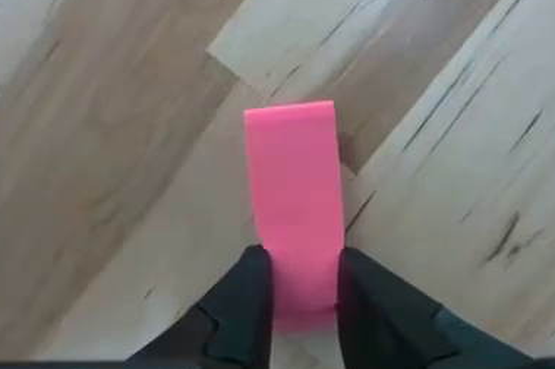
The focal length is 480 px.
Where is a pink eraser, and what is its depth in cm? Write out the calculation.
Position in the image: (293, 199)
Edges: (287, 106), (311, 327)
Size in the image = sqrt((311 - 287)^2 + (327 - 106)^2) = 222 px
True size ≈ 4.7 cm
Distance from the camera = focal length * true size / size in the image = 480 * 4.7 / 222 = 10.2 cm
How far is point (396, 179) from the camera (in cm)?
10.6
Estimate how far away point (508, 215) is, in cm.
10.8
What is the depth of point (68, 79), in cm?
10.1
